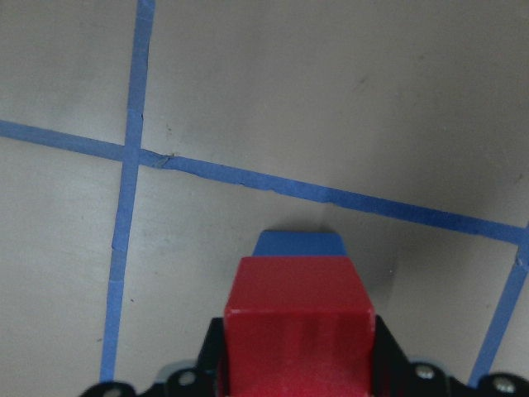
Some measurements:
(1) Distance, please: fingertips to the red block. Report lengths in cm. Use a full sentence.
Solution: The separation between the fingertips and the red block measures 3.8 centimetres.
